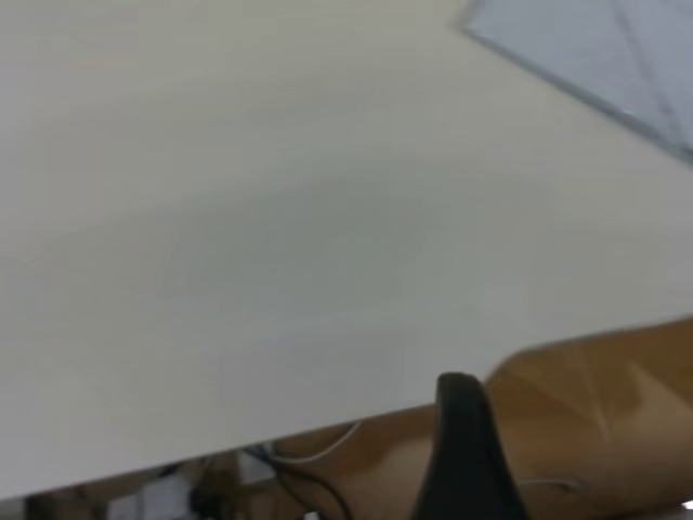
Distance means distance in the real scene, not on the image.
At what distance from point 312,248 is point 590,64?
0.891 feet

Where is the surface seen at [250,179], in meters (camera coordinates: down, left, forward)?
(-0.069, 0.081, 0.519)

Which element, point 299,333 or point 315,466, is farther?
point 315,466

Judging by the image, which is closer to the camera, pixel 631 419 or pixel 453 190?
pixel 453 190

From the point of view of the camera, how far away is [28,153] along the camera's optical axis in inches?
20.81

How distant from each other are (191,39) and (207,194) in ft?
0.466

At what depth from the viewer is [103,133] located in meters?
0.533

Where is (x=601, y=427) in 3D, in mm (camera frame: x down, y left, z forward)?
(280, -433, 1171)

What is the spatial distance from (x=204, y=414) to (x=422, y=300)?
0.573ft

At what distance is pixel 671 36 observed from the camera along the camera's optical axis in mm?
546

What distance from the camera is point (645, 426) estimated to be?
1.172 metres

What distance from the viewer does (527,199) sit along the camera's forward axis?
1.672 ft

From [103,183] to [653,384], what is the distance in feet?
3.337

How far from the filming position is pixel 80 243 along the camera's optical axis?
50.4 centimetres

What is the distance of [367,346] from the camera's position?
47.6cm

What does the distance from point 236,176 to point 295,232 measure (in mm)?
67

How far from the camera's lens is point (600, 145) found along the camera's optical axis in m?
0.522

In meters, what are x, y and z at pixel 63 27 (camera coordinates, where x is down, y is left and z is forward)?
(-0.203, 0.244, 0.564)

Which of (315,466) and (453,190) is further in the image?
(315,466)

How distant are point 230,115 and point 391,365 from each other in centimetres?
23.9

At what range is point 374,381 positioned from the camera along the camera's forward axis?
0.468 metres
